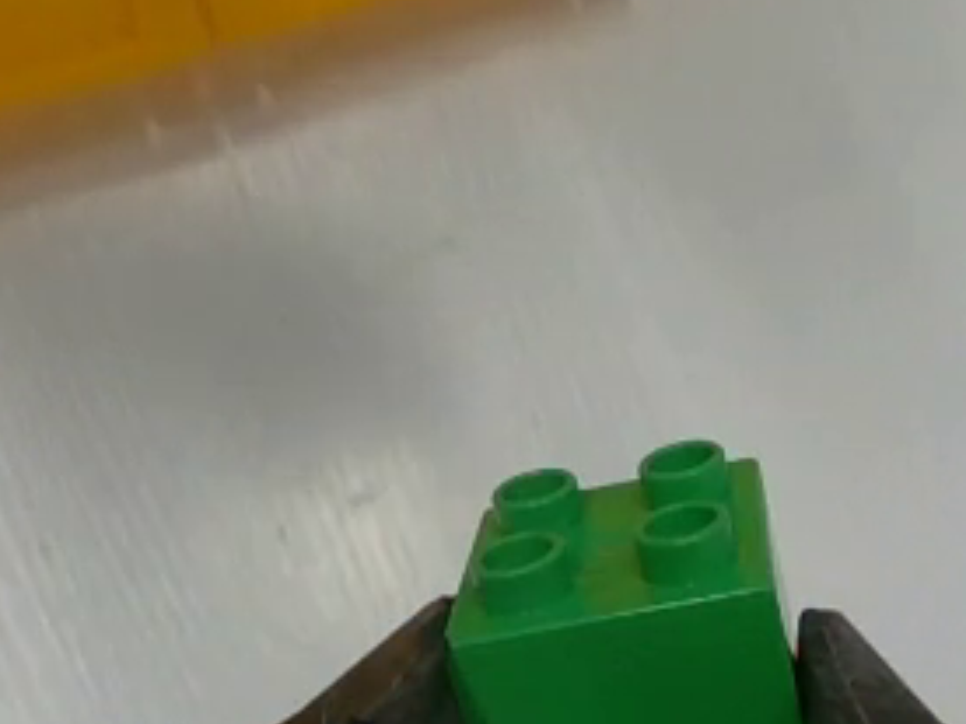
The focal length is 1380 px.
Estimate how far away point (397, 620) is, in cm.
34.6
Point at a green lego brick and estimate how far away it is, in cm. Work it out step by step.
Location: (621, 617)
Edges: (452, 650), (780, 594)
Size in the image = √((780 − 452)² + (650 − 594)²) = 333 px
True size ≈ 3.2 cm
Depth = focal length × true size ÷ size in the image = 1380 × 3.2 ÷ 333 = 13.3 cm
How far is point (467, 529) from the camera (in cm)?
35.5
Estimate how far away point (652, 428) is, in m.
0.373
